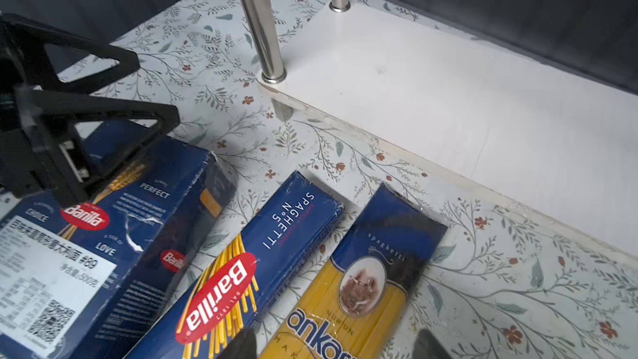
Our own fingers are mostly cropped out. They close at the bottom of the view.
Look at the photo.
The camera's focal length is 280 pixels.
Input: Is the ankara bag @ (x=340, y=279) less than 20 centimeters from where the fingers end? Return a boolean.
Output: true
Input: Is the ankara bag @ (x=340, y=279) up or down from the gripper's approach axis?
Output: down
